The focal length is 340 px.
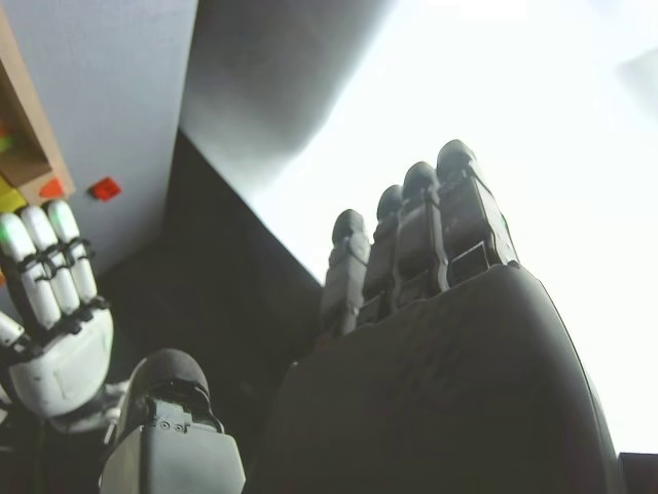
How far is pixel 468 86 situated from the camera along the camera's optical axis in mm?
372

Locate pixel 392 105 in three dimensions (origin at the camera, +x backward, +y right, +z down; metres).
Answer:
(-0.424, 0.050, -0.197)

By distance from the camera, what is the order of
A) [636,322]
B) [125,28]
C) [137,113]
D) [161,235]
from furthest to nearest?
[161,235] > [636,322] > [137,113] > [125,28]

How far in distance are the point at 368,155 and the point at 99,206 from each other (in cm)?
38.8

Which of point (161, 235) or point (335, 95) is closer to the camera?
point (335, 95)

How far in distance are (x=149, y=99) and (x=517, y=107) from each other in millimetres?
388

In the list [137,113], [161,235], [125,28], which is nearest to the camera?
[125,28]

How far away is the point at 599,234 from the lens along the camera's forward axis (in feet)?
1.384

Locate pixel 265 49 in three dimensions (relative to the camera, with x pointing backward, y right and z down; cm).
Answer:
(-43.6, -11.1, -27.5)

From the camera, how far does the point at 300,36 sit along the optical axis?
410mm

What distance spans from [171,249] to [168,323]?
19.1 cm

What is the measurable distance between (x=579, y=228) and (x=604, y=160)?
9.9 centimetres

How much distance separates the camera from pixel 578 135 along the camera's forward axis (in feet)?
1.159

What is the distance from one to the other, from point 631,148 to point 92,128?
533 mm

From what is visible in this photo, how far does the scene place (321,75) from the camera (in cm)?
43.4

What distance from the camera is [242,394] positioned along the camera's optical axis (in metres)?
0.946

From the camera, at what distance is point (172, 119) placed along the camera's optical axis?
1.364 feet

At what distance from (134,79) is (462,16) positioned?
1.039ft

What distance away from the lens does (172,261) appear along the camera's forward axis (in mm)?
878

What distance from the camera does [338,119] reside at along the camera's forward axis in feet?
1.530

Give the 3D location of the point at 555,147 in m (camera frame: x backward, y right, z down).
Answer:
(-0.373, 0.225, -0.127)

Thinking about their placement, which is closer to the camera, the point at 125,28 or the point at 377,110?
the point at 125,28

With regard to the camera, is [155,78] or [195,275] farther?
[195,275]
